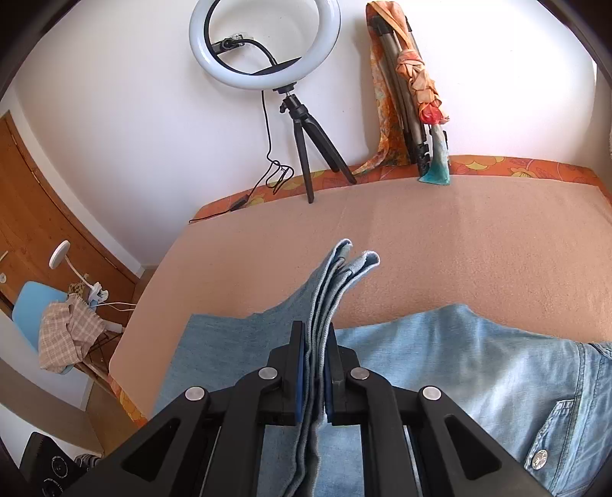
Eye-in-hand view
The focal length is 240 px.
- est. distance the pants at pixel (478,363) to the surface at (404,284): 130 millimeters.
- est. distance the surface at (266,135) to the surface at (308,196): 186 millimeters.
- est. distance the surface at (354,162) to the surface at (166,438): 517 millimeters.
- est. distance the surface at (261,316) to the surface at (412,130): 355 millimeters.
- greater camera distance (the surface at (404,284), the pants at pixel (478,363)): The surface at (404,284).
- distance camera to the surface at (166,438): 46 millimeters.
